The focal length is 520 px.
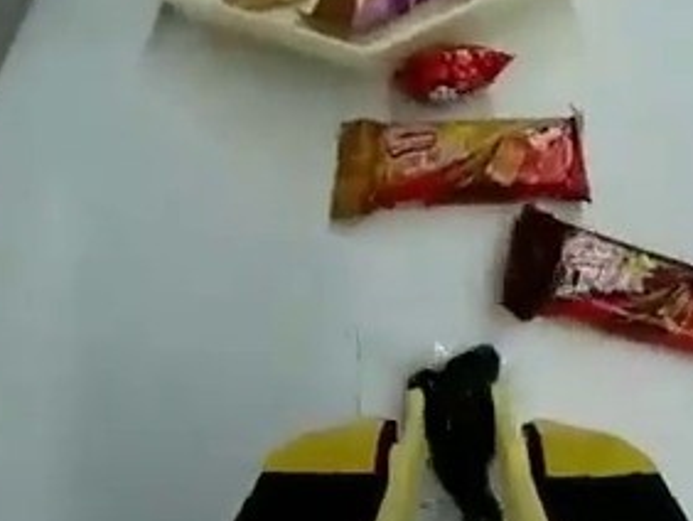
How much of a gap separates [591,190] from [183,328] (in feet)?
0.481

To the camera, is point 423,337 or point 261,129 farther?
point 261,129

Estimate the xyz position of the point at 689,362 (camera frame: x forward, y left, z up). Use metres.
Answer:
(0.135, -0.105, -0.036)

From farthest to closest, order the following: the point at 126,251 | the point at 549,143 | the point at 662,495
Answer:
the point at 126,251 → the point at 549,143 → the point at 662,495

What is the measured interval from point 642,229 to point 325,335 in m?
0.110

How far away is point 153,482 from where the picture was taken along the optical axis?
15.4 cm

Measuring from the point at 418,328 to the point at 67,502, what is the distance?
0.475ft

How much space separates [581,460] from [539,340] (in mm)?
68

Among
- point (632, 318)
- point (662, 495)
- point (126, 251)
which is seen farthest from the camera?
point (126, 251)

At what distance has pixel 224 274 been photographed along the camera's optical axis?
6.87 inches

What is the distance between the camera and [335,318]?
162 mm

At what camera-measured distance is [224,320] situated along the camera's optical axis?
16.9cm

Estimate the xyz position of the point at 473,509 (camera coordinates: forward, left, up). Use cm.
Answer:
(13.0, -3.1, -7.0)

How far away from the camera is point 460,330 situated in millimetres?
154

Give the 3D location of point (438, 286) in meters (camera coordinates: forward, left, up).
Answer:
(0.160, -0.028, -0.008)

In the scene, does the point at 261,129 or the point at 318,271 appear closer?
the point at 318,271

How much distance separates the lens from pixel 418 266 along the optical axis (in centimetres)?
16.3

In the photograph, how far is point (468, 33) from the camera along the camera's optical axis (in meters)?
0.186

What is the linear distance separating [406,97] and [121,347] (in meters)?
0.139

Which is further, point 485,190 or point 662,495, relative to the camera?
point 485,190

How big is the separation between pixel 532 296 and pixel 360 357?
0.179ft

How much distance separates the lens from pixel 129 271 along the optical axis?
0.595 feet

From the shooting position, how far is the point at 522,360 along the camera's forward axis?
0.147 meters
